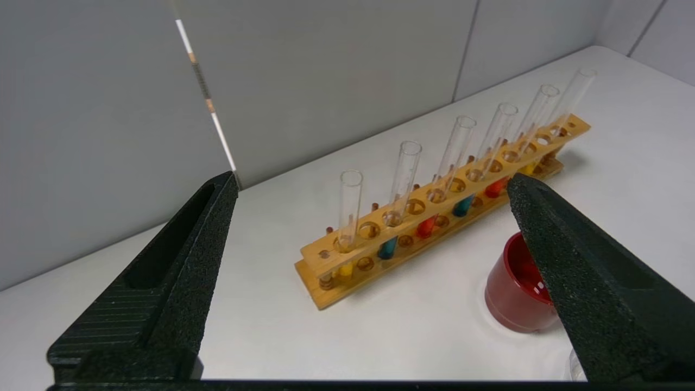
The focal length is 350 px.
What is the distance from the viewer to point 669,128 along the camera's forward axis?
57.7 centimetres

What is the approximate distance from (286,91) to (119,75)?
0.188 m

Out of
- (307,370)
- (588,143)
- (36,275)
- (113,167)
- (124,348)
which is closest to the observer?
(124,348)

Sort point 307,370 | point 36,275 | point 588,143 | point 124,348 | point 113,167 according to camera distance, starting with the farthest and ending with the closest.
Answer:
1. point 588,143
2. point 36,275
3. point 113,167
4. point 307,370
5. point 124,348

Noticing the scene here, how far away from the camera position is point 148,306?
0.234 feet

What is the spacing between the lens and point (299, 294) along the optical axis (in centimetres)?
41.4

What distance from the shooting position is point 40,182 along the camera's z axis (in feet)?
1.219

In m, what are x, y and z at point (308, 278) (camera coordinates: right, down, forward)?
(-0.042, 0.100, 0.411)

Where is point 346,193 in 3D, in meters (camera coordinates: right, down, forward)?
(0.002, 0.000, 0.289)

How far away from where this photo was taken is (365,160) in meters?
0.549

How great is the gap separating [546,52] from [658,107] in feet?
0.710

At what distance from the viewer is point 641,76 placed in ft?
2.208

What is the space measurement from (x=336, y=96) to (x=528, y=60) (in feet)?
1.403

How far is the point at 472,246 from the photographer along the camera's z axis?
44.8 centimetres

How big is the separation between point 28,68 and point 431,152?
19.16 inches

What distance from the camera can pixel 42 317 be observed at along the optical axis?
1.334 feet

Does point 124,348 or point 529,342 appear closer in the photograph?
point 124,348

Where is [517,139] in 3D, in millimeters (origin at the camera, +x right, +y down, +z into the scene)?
(208, -63, 417)

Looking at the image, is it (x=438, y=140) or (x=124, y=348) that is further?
(x=438, y=140)

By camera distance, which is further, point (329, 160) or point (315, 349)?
point (329, 160)

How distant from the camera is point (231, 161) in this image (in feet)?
1.621

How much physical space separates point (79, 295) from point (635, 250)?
27.25 inches

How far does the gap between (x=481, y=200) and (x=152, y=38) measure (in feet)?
1.401
